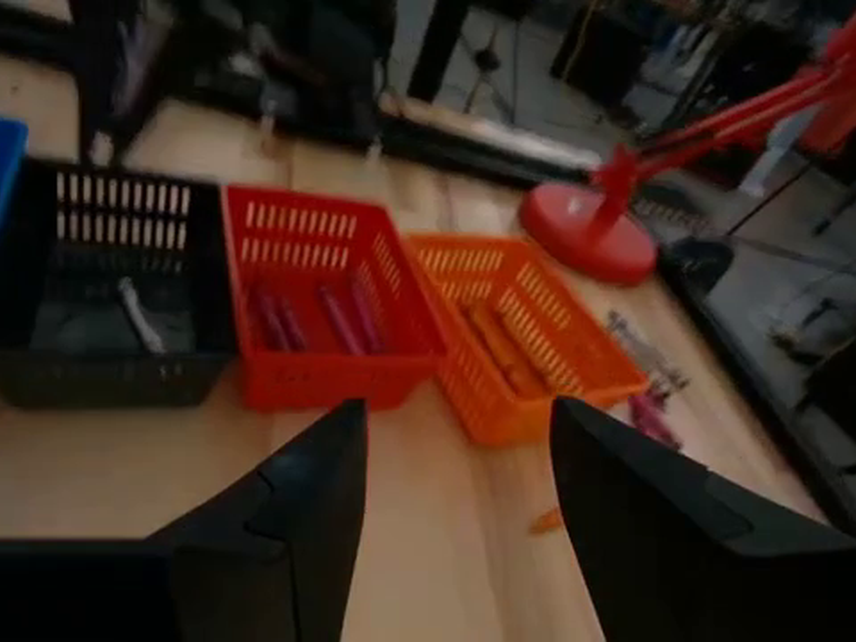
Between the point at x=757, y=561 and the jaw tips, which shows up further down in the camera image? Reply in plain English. The point at x=757, y=561 is further down in the camera image.
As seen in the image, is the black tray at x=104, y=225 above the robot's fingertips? Yes.
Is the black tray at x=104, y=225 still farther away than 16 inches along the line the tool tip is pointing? no
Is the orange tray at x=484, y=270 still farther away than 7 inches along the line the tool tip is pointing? yes
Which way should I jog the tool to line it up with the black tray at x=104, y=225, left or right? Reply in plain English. In the photo, the black tray at x=104, y=225 is found to the left of the gripper.
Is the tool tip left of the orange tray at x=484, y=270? yes
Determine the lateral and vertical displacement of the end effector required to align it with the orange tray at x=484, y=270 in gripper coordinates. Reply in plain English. Aligning the claw with the orange tray at x=484, y=270 in the end effector's frame takes 1.9 inches right and 2.4 inches down.
